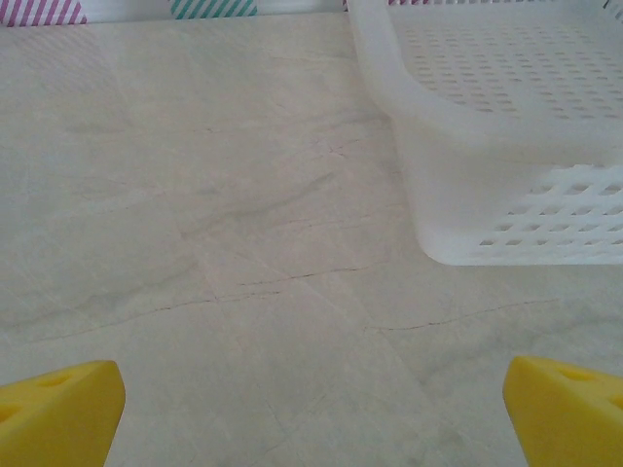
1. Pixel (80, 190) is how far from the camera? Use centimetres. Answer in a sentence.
The camera sees pixel (80, 190) at a depth of 23.0 cm.
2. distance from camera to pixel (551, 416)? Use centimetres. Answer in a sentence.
The distance from the camera to pixel (551, 416) is 7.7 cm.
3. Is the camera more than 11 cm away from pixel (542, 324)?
yes
